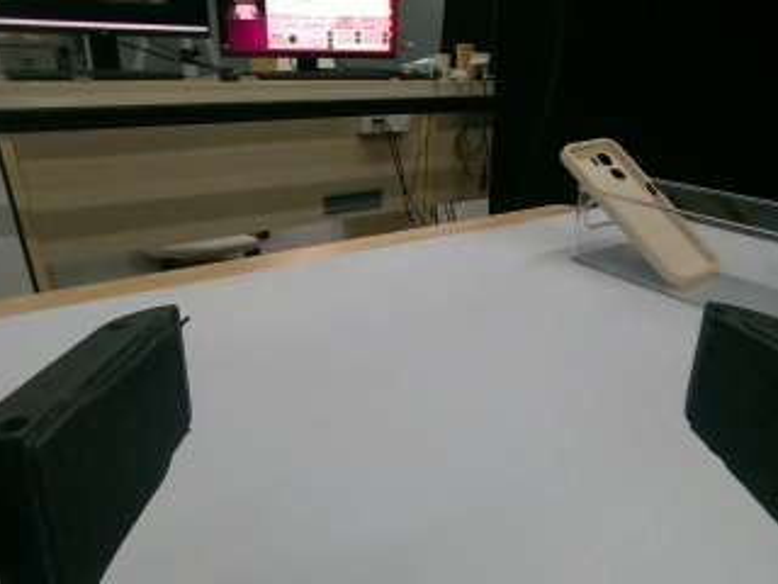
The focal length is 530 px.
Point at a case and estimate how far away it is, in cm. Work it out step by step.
Position in the image: (643, 208)
Opposite edges: (576, 143), (699, 278)
Span in pixels = sqrt((699 - 576)^2 + (278 - 143)^2) = 183 px
Real span: about 17.1 cm
Distance from the camera = focal length * real span / span in pixels = 530 * 17.1 / 183 = 49.5 cm
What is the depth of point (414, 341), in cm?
36.6
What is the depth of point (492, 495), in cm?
23.5
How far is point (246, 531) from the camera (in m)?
0.216
